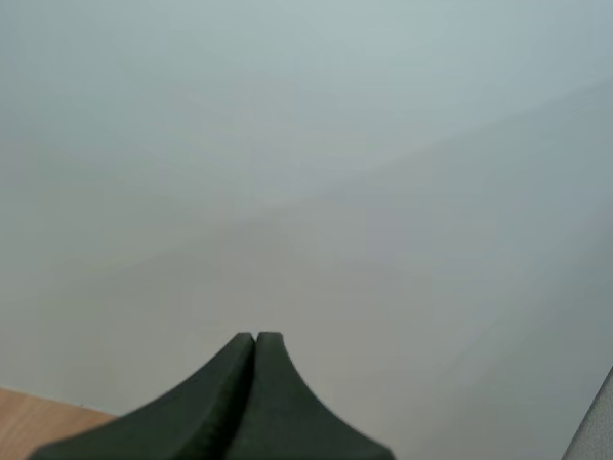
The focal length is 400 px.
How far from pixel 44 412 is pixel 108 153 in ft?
1.031

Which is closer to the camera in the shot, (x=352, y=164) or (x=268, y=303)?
(x=352, y=164)

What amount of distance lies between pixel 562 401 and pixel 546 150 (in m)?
0.303

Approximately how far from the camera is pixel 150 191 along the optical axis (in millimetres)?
403

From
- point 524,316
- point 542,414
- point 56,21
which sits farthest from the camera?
point 542,414

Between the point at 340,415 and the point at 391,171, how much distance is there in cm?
29.8

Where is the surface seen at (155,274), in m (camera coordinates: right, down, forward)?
(-0.164, 0.048, 0.427)

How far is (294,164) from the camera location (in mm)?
395

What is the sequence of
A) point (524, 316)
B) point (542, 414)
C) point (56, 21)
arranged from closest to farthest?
point (56, 21)
point (524, 316)
point (542, 414)

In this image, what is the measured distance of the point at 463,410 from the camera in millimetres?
474

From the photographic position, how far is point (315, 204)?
406 millimetres

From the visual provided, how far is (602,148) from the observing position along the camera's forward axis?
0.388 m

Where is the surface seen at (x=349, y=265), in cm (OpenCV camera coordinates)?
(4.5, 3.8, 42.3)

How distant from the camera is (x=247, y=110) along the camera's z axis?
0.381 metres

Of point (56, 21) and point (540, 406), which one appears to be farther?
point (540, 406)

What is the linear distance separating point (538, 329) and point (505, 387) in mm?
82

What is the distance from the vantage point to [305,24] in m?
0.362

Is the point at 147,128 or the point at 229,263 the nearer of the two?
the point at 147,128

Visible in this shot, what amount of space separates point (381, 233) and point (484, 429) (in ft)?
0.954

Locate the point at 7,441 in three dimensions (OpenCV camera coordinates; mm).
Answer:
(-313, 222, 404)

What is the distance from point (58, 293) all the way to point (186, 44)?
299 mm

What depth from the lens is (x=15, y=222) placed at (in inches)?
16.16

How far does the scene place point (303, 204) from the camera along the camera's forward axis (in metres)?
0.406
